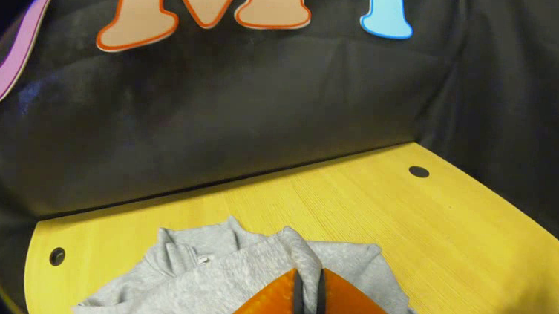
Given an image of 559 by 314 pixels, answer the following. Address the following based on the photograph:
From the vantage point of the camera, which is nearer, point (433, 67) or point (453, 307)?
point (453, 307)

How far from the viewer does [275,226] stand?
36.3cm

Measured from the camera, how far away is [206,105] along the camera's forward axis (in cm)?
35.4

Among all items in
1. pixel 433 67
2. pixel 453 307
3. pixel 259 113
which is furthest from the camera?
pixel 433 67

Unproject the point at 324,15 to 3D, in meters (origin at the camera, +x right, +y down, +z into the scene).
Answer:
(0.067, -0.278, 0.338)

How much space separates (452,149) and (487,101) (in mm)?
220

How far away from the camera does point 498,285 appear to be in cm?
18.9

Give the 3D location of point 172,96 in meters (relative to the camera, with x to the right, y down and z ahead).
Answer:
(-0.164, -0.105, 0.324)

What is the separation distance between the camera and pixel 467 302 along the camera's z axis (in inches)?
7.32

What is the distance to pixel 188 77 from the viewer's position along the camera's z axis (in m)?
0.319

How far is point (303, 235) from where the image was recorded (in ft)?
1.127

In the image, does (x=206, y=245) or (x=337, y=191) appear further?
(x=337, y=191)

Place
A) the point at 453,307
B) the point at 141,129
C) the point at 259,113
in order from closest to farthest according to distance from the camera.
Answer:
the point at 453,307 < the point at 141,129 < the point at 259,113

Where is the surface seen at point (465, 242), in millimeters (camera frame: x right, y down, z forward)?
(313, 164, 289)

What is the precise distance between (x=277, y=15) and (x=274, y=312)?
1.311 ft

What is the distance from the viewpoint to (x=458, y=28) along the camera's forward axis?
17.69 inches

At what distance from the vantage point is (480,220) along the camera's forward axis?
328mm

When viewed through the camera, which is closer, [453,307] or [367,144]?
[453,307]

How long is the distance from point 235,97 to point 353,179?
0.972ft

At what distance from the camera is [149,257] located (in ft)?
0.880

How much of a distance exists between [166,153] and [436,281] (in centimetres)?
47.4

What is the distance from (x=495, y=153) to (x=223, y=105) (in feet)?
2.388

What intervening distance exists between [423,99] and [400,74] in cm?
14.1
